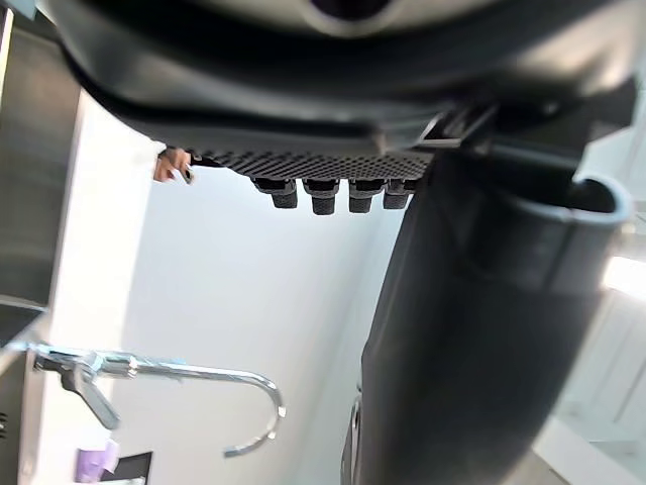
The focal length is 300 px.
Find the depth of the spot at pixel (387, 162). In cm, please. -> 7.5 cm.
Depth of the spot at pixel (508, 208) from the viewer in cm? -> 4.2 cm.
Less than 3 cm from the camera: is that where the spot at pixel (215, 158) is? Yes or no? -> No.
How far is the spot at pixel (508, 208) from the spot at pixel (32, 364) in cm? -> 63.1 cm.
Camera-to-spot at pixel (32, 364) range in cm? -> 43.0 cm.
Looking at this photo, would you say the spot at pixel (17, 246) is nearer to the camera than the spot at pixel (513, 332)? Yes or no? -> No.
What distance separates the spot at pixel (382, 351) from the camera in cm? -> 6.2 cm.
